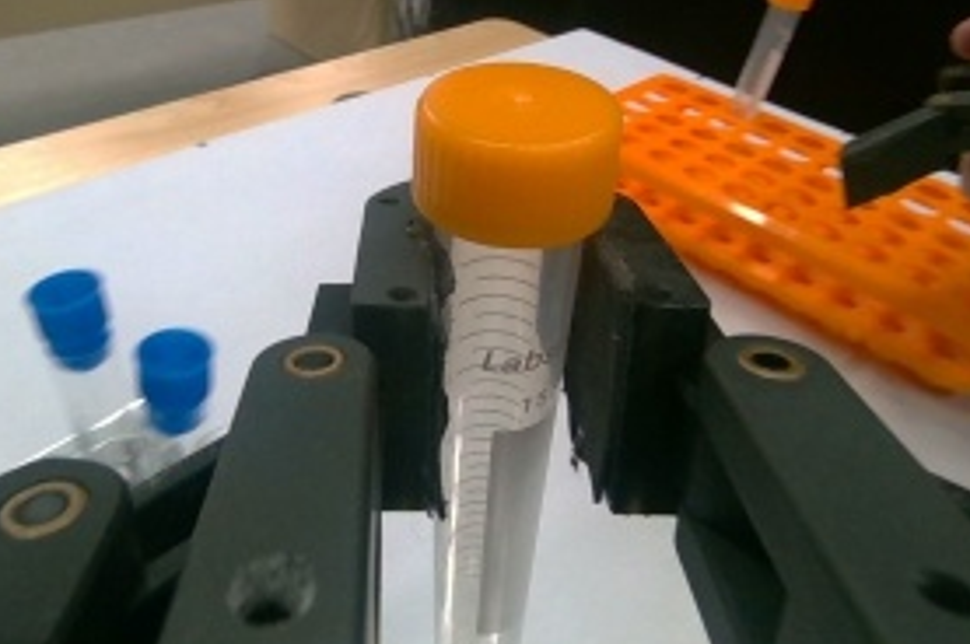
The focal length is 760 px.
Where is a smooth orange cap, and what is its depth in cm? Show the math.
Pixel: (516, 152)
Edges: (414, 155), (618, 155)
Apparent size = 618 - 414 = 204 px
Real size: about 2.2 cm
Distance = focal length * real size / apparent size = 760 * 2.2 / 204 = 8.2 cm
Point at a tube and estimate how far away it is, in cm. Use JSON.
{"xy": [499, 407], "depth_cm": 9.5}
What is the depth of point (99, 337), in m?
0.172
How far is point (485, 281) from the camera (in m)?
0.087
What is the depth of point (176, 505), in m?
0.072
